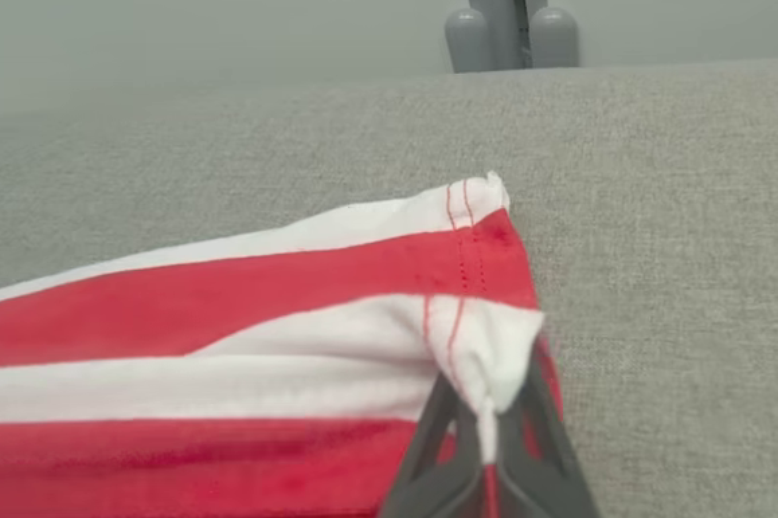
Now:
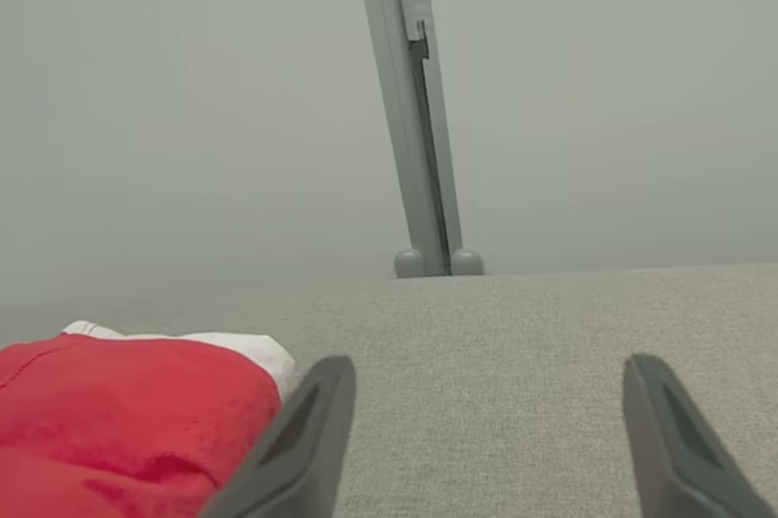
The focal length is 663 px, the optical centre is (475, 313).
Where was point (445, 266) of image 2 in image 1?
[520, 32]
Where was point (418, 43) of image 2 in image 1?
out of view
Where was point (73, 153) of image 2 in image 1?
out of view
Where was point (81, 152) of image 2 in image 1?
out of view
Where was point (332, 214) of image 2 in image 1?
out of view
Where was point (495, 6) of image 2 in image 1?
out of view
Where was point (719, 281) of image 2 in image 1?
out of view
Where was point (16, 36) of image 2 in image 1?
out of view
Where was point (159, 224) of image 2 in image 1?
out of view
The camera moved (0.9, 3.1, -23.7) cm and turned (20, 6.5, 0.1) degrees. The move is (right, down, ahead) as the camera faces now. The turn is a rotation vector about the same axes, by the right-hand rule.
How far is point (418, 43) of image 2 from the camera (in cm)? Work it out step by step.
Same point in image 1: out of view, so can't triangulate
Depth by eye: about 71.1 cm
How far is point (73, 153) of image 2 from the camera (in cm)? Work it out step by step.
Same point in image 1: out of view, so can't triangulate
Depth by eye: about 82.1 cm
